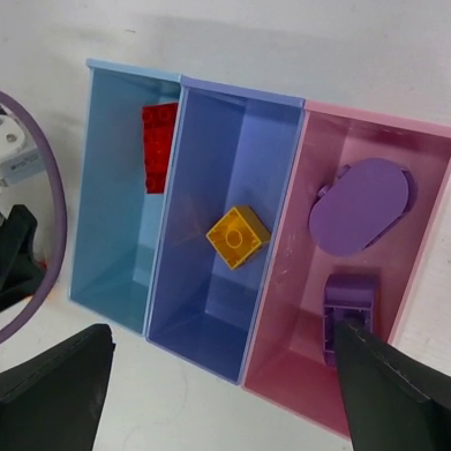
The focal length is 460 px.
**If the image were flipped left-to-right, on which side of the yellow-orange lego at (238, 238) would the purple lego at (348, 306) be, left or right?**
left

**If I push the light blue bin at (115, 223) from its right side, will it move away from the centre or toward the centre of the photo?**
away from the centre

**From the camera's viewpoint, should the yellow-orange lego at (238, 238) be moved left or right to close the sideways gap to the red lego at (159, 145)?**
left

